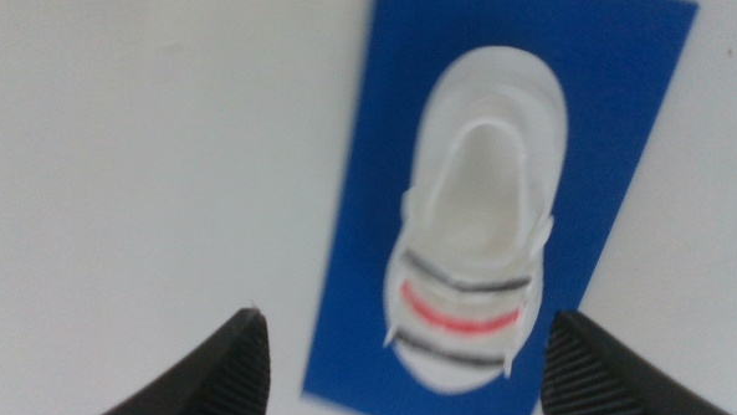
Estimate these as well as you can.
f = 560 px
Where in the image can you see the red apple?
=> I can't spot any red apple.
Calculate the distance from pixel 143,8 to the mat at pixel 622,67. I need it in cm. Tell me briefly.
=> About 17.2 centimeters.
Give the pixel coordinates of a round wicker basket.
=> I can't answer that: there isn't a round wicker basket in the photo.
